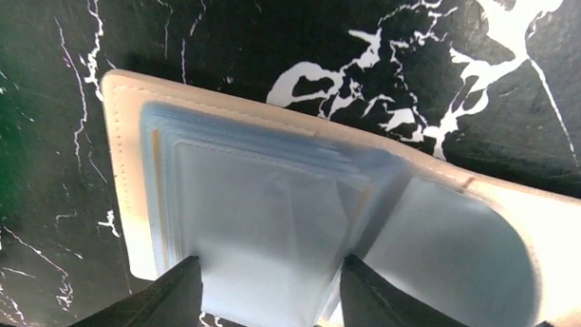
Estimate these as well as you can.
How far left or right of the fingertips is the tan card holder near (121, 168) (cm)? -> 4.9 left
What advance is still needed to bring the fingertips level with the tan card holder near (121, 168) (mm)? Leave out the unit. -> 18
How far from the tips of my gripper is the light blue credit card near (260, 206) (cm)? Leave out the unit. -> 3.2
